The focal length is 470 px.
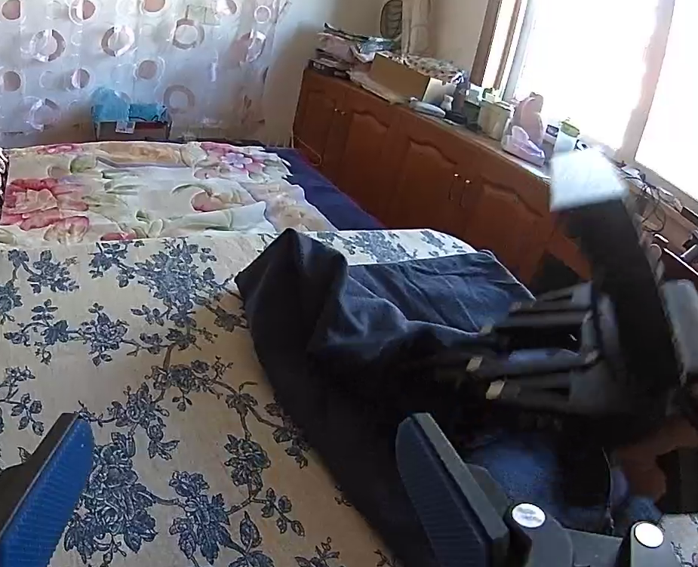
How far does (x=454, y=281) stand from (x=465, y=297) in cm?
2.5

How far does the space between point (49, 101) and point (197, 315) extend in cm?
178.0

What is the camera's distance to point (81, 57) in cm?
148.6

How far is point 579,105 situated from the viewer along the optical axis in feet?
5.34

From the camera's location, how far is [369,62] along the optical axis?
1866mm

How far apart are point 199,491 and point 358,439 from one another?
0.290 ft

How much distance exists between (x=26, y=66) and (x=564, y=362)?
6.462 feet

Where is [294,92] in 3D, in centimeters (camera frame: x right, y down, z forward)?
(-23.2, -93.6, 214.9)

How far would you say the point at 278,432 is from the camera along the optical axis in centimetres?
24.0

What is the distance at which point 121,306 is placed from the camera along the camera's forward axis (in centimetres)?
28.3

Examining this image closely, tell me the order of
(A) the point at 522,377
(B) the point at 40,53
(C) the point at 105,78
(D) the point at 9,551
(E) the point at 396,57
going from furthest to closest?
1. (E) the point at 396,57
2. (C) the point at 105,78
3. (B) the point at 40,53
4. (A) the point at 522,377
5. (D) the point at 9,551

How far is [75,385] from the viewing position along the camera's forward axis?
21.8 cm

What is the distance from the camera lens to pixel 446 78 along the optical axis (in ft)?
5.96

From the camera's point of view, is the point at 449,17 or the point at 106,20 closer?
the point at 106,20

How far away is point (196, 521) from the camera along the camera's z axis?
0.593ft

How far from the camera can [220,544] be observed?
6.90 inches

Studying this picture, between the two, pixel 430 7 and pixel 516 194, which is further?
pixel 430 7

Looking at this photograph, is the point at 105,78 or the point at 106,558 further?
the point at 105,78

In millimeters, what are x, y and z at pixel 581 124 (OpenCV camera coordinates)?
(965, -627, 1639)

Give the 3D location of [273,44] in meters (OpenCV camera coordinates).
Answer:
(-0.297, -1.100, 1.934)

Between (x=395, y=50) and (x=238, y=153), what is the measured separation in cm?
111.0

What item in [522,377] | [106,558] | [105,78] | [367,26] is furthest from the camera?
[367,26]
